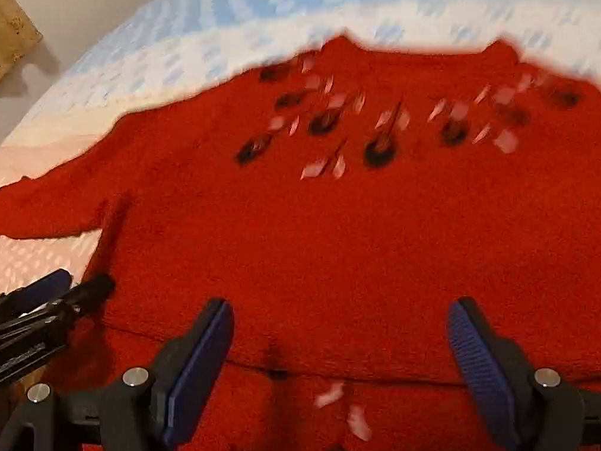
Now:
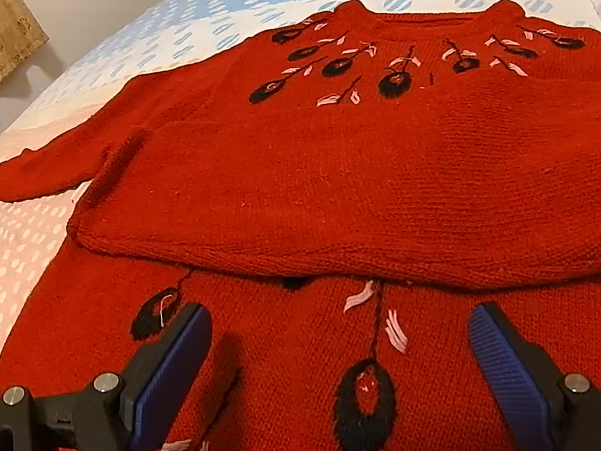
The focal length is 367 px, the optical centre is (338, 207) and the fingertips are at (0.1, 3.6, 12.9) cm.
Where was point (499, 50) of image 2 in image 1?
[489, 110]
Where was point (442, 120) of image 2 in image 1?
[426, 205]
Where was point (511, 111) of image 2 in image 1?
[498, 194]
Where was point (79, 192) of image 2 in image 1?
[79, 247]
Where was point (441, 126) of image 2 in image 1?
[425, 212]
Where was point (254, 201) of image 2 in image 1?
[241, 290]
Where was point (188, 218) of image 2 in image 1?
[183, 303]
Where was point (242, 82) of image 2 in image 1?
[229, 135]
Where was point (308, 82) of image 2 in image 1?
[293, 141]
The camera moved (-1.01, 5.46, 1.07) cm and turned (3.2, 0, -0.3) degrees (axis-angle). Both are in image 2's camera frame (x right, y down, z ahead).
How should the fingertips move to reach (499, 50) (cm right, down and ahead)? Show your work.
Match in image 1: (489, 110)
Lens distortion: too large to triangulate
Depth ≈ 21.2 cm
Right of the camera ≈ 10.8 cm
Down from the camera ≈ -10.5 cm
From the fingertips = (right, down, depth) - fingertips = (10.8, -10.5, 21.2) - (0.1, 3.6, 12.9) = (10.7, -14.1, 8.3) cm
Between the fingers? no
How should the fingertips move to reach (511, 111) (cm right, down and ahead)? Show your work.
Match in image 1: (498, 194)
Lens distortion: too large to triangulate
Depth ≈ 15.3 cm
Right of the camera ≈ 8.1 cm
Down from the camera ≈ -4.5 cm
From the fingertips = (right, down, depth) - fingertips = (8.1, -4.5, 15.3) - (0.1, 3.6, 12.9) = (8.0, -8.1, 2.4) cm
Between the fingers? no
